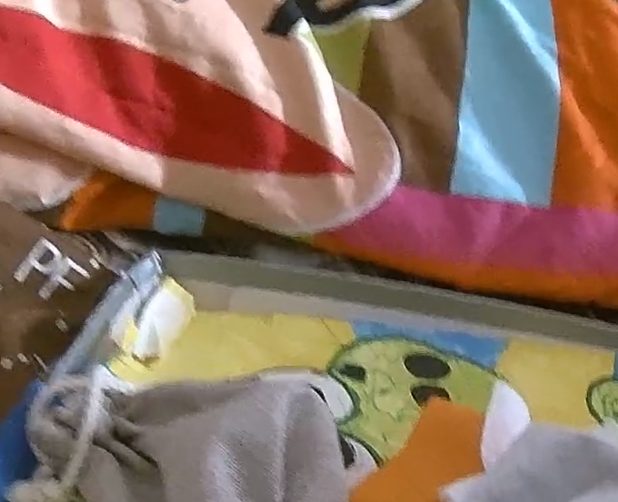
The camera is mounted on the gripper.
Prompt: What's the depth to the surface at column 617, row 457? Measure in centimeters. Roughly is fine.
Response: Around 19 cm.

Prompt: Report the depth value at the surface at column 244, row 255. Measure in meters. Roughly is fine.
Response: Around 0.40 m.

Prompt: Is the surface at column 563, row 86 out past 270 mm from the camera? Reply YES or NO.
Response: YES.

